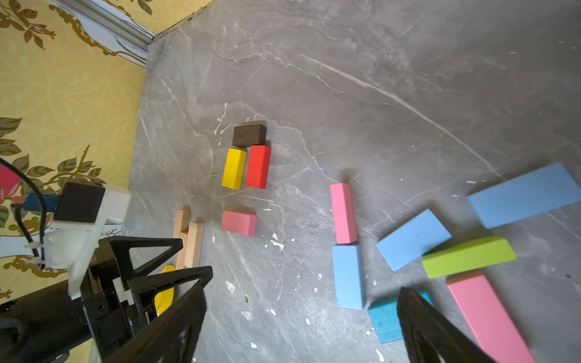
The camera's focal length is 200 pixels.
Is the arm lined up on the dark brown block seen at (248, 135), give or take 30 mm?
Nope.
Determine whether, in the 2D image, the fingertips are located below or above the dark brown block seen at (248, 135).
Below.
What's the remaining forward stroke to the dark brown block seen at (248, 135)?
0.254 m.
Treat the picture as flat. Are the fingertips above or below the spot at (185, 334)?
Above.
